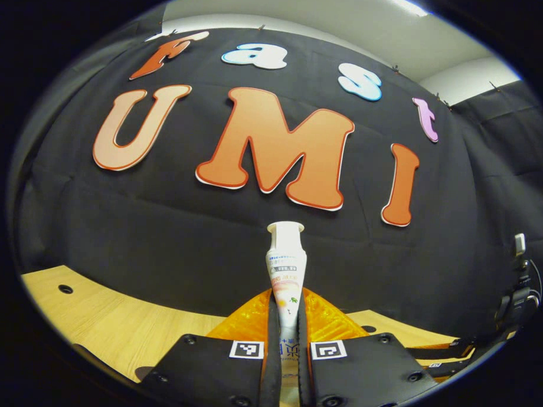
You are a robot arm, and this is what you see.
### how far away is pixel column 402, row 144 from the camera in this shot
A rough figure will do.
Depth: 60 centimetres.

### Let me check the distance from pixel column 327, row 84 to pixel column 443, row 226. A rough figure will do.
They're about 94 centimetres apart.

### Pixel column 221, row 118 — depth? A rough figure will do.
Its depth is about 46 centimetres.

### Work out which of pixel column 326, row 253 and pixel column 441, row 232 is closer to the camera.
Pixel column 326, row 253 is in front.

